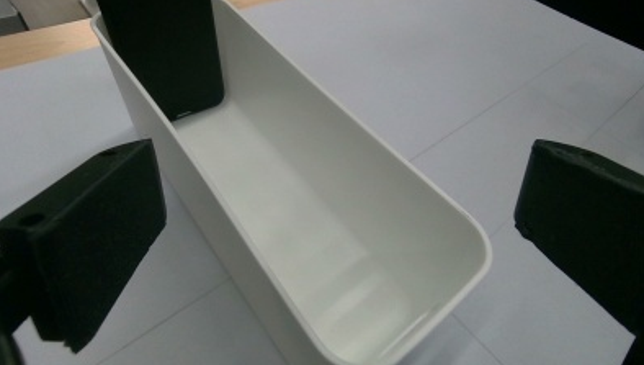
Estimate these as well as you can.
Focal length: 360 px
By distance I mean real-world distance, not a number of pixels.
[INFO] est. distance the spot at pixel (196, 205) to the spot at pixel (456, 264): 15.0 cm
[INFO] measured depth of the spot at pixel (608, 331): 24.9 cm
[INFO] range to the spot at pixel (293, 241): 25.3 cm
